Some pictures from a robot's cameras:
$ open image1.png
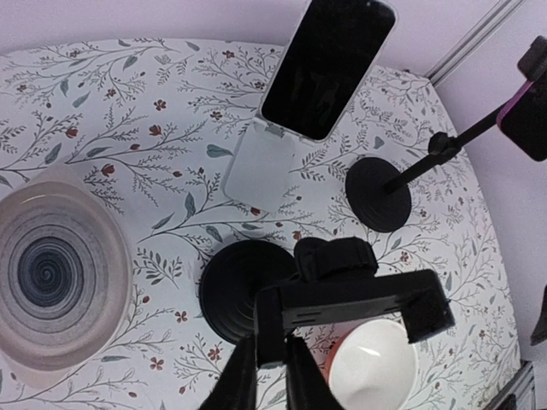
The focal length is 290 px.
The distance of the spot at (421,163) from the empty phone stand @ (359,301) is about 27.4 cm.
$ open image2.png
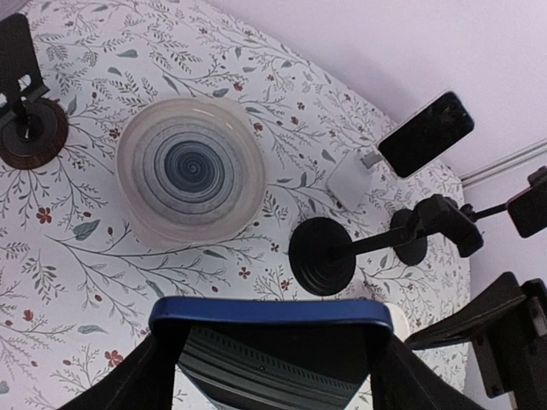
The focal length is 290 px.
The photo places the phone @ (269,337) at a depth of 7.5 cm.
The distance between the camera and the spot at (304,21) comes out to 47.3 cm.
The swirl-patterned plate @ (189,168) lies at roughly 33.3 cm from the camera.
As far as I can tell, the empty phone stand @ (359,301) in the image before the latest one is 9.0 cm from the camera.
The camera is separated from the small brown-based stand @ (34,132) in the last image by 24.4 cm.
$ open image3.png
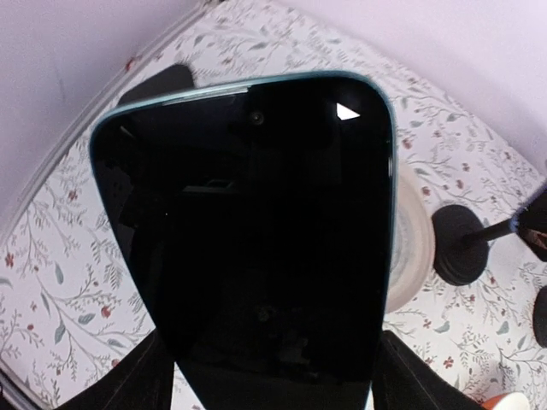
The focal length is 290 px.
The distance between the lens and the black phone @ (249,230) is 7.0 cm.
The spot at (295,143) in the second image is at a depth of 44.4 cm.
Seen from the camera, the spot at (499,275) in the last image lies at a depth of 33.2 cm.
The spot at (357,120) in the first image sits 44.1 cm from the camera.
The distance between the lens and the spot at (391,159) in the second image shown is 40.6 cm.
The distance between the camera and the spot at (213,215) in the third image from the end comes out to 31.0 cm.
